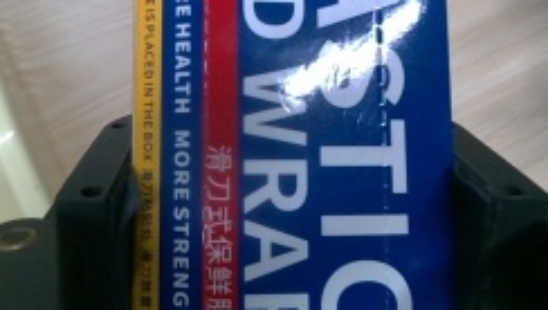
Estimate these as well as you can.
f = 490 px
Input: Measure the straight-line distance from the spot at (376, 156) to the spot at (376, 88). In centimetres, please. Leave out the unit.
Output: 1.1
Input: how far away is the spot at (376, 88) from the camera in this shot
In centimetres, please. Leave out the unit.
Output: 8.4
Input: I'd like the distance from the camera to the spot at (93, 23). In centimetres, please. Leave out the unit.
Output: 30.6
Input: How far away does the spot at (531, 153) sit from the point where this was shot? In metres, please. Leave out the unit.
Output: 0.437
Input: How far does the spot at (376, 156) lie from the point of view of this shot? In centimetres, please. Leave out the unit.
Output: 8.4
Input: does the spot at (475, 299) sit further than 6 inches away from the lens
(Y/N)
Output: N
